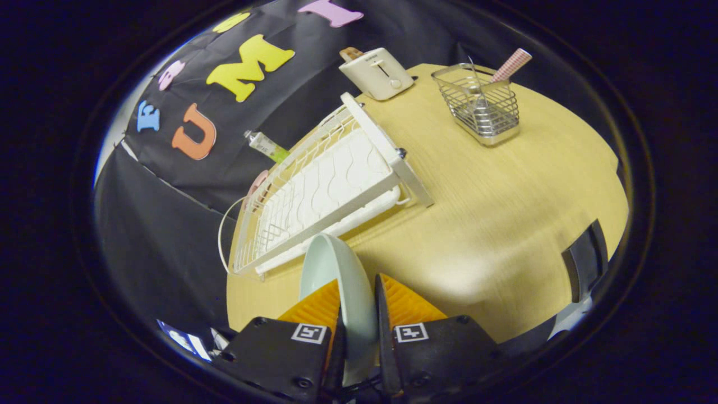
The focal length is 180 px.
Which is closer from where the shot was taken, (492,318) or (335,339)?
(335,339)

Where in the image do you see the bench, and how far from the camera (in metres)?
(493, 224), 0.133 metres

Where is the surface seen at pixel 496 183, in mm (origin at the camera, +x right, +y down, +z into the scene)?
(138, -29, 151)

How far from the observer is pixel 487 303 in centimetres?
9.7

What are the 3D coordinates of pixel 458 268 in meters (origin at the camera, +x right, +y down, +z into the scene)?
(0.081, 0.061, 0.132)

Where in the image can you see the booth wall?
(168, 214)

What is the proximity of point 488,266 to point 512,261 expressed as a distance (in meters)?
0.024

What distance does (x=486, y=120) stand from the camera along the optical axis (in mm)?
148

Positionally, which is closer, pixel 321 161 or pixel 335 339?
pixel 335 339

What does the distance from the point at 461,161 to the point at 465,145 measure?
3.5cm

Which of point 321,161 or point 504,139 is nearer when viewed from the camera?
point 504,139

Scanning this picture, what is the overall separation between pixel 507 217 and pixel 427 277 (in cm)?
9.8

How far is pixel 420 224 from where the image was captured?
0.598 ft

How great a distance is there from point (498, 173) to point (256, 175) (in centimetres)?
97.1

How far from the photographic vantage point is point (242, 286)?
0.368 meters

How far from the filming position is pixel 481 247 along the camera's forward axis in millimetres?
130

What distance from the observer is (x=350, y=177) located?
273 millimetres

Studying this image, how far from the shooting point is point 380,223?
21.6cm

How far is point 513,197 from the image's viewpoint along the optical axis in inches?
5.16
